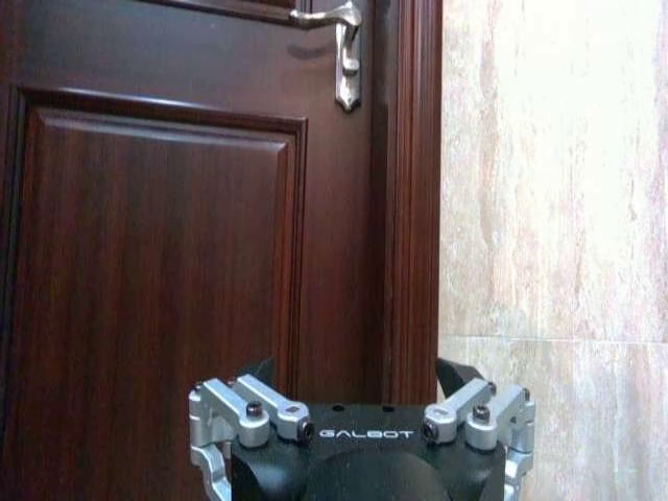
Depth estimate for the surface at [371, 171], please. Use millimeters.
580 millimetres
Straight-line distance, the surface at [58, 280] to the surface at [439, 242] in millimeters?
570 millimetres
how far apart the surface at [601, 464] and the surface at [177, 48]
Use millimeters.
838 millimetres
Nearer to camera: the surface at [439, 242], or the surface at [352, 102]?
The surface at [439, 242]
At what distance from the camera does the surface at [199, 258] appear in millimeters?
543 millimetres
